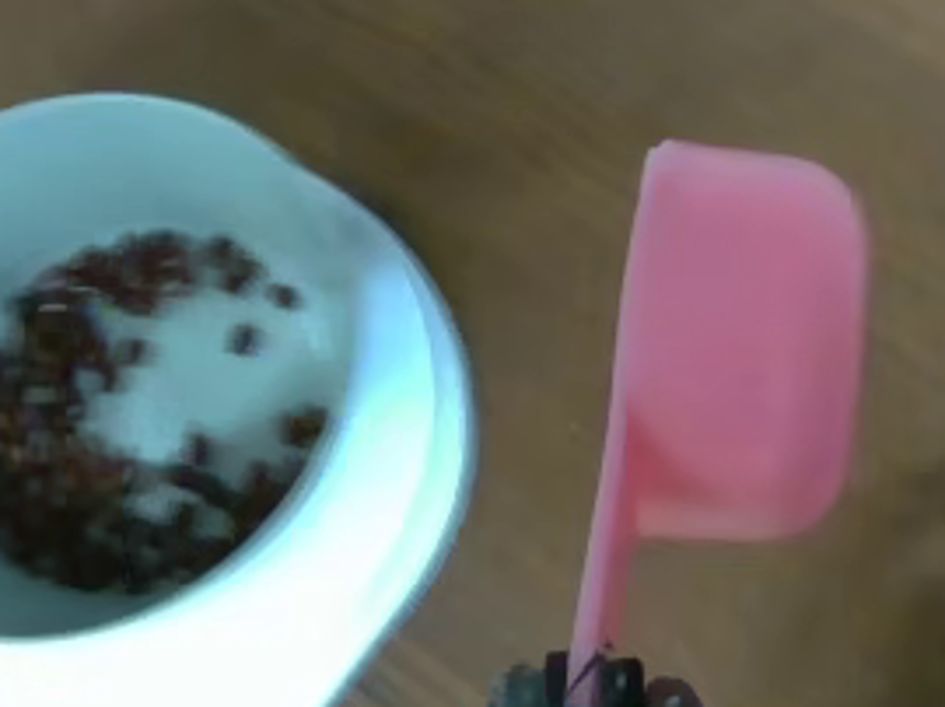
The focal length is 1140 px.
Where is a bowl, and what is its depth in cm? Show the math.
Location: (71, 173)
Endpoints: (6, 113), (183, 600)
Size in pixels = √((183 - 6)² + (600 - 113)²) = 518 px
Actual size ≈ 11.7 cm
Depth = focal length · actual size / size in pixels = 1140 · 11.7 / 518 = 25.7 cm
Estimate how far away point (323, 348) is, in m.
0.282
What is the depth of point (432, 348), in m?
0.290
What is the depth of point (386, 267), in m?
0.293
